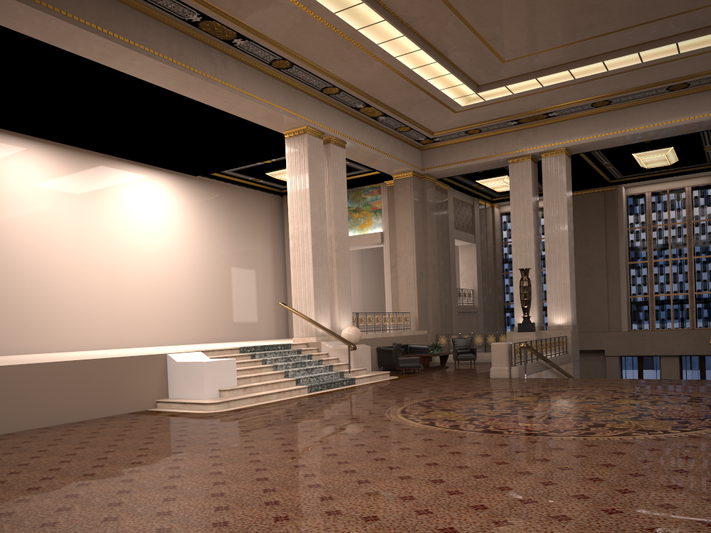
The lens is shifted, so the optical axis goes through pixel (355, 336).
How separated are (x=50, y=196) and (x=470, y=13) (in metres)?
10.9

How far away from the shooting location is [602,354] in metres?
24.4

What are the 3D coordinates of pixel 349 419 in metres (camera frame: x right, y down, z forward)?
(-0.08, 1.17, 8.66)

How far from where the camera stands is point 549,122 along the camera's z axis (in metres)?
18.2

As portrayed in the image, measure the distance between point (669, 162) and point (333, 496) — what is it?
65.5ft

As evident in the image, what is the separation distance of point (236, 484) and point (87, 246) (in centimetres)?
1318

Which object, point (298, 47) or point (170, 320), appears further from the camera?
point (170, 320)

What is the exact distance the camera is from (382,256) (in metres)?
29.7

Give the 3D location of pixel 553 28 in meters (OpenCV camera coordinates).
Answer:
(4.19, -6.52, 12.94)

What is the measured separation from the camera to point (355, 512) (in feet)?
14.1

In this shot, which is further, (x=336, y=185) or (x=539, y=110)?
(x=539, y=110)

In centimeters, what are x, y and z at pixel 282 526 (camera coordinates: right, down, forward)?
(-48, 126, 407)

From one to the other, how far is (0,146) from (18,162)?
0.51 m

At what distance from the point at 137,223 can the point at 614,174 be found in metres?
16.7

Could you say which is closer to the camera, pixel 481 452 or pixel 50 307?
pixel 481 452

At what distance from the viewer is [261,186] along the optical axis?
2188 centimetres

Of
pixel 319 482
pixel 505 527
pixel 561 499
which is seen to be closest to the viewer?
pixel 505 527

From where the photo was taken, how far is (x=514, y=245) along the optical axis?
1909 centimetres

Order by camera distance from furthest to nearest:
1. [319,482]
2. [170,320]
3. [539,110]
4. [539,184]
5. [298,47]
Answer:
1. [539,184]
2. [170,320]
3. [539,110]
4. [298,47]
5. [319,482]

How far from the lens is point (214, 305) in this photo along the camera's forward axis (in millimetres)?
20178

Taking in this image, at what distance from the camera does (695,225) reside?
22839 millimetres

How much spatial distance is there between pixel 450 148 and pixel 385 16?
8.40m

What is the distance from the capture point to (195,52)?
39.5 feet
